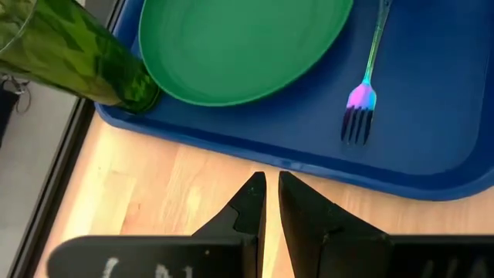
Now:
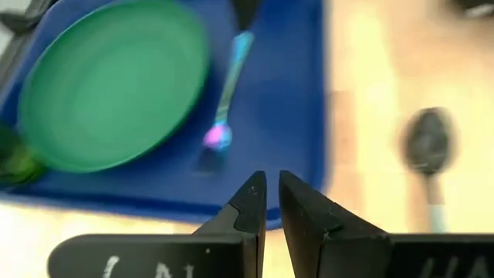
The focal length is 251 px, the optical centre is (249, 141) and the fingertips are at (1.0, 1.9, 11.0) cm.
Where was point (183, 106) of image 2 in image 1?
[314, 54]
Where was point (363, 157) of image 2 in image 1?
out of view
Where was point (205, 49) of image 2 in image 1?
out of view
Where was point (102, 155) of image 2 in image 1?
[218, 91]
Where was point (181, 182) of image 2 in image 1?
[310, 132]
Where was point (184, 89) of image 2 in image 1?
[317, 32]
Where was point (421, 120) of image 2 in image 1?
out of view
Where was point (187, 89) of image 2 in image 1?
[321, 32]
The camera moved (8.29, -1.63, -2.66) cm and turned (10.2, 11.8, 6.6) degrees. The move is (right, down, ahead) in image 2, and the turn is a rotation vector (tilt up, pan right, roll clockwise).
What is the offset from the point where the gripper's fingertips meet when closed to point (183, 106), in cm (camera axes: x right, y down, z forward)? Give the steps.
In image 1: (314, 54)
Lens distortion: small
Corrected for the turn = (314, 54) rotated by (-10.2, -11.8, -6.6) degrees = (252, 100)
Parallax in x = 252 − 183 = 69 px
Pixels from centre = 252 − 249 = 3 px
Depth = (focal length × move right − pixels from centre × move ahead) ÷ parallax = (251 × 8.29 − 3 × (-2.66)) ÷ 69 = (2080.79 − (-7.98)) ÷ 69 = 2088.77 ÷ 69 = 30.3 cm
Right of the camera = (x − centre x) × depth ÷ focal length = (183 − 249) × 30.3 ÷ 251 = -8.0 cm
Down from the camera = (y − centre y) × depth ÷ focal length = (106 − 141) × 30.3 ÷ 251 = -4.2 cm
From the fingertips = (right, down, depth) − fingertips = (-8.0, -4.2, 30.3) − (1.0, 1.9, 11.0) = (-9.0, -6.1, 19.3) cm
Is that point where the fingertips would close? no
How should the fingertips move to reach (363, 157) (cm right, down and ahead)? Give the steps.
In image 1: out of view, so can't triangulate
Depth by eye ≈ 25.6 cm
Right of the camera = (x − centre x) × depth ÷ focal length = (363 − 249) × 25.6 ÷ 251 = 11.6 cm
Down from the camera = (y − centre y) × depth ÷ focal length = (157 − 141) × 25.6 ÷ 251 = 1.6 cm
From the fingertips = (right, down, depth) − fingertips = (11.6, 1.6, 25.6) − (1.0, 1.9, 11.0) = (10.6, -0.3, 14.6) cm
Is that point where the fingertips would close? no
